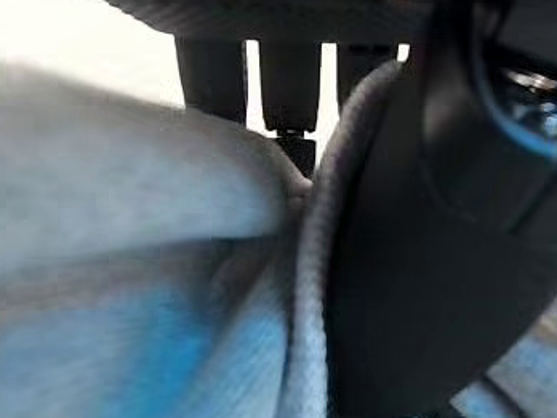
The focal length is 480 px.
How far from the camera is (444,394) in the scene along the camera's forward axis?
7.0 centimetres

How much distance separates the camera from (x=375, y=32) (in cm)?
7.0

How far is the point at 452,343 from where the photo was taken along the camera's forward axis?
6.5 centimetres

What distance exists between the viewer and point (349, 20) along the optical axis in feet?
0.217

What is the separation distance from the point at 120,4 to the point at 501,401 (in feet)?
0.266

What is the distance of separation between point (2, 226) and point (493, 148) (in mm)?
53

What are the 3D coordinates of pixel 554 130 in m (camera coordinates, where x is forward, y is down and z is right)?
(0.048, -0.008, 0.029)

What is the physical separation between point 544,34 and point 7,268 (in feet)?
0.208

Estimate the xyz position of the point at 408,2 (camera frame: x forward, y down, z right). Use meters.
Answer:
(0.056, -0.024, 0.015)

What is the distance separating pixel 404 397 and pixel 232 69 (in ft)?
0.251

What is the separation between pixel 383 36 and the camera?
7.0cm

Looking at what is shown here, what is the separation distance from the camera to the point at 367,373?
7.0 centimetres

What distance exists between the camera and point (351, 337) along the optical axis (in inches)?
2.68

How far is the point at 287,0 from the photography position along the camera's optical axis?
0.200ft

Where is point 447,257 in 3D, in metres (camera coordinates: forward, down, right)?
(0.058, 0.006, 0.021)

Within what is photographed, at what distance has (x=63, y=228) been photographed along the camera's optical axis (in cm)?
6.1

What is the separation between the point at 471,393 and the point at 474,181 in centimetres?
4.1
